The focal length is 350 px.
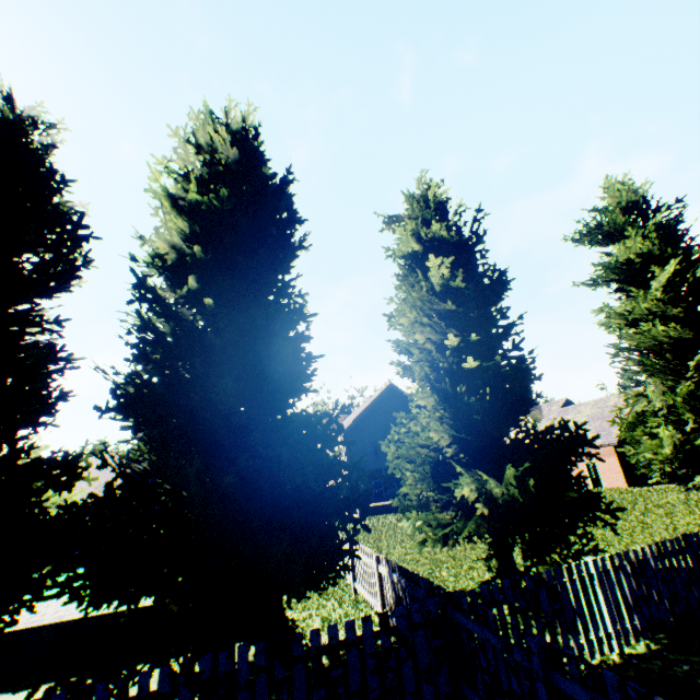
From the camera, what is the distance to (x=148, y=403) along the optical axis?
18.0 feet

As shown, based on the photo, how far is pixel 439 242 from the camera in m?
10.4

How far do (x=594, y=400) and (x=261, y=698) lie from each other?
40143mm

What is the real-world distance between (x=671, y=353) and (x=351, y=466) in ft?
43.6

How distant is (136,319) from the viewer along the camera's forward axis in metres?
7.55

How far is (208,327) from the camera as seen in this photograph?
574 centimetres

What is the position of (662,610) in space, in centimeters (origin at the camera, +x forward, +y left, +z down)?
(587, -523, 437)

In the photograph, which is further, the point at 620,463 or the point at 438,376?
the point at 620,463

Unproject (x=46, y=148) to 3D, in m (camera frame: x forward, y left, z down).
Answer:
(8.93, 7.74, -5.15)

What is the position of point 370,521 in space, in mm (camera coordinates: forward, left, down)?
(24500, -1416, 11982)

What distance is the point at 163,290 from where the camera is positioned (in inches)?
296

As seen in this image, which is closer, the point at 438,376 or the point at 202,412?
the point at 202,412

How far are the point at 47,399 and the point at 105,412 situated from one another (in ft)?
6.46

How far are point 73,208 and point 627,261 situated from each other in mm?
18767

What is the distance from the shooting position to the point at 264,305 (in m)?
5.68

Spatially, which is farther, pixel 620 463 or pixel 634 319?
pixel 620 463

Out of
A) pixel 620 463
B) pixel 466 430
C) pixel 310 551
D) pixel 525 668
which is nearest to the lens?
pixel 525 668

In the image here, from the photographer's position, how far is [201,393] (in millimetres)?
5918

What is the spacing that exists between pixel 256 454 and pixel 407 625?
3120 millimetres

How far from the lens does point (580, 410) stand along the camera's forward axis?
117 feet

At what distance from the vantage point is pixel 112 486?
419cm

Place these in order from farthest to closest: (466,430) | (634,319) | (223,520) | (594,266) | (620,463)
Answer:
(620,463), (594,266), (634,319), (466,430), (223,520)

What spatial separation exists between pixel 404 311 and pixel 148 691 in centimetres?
876
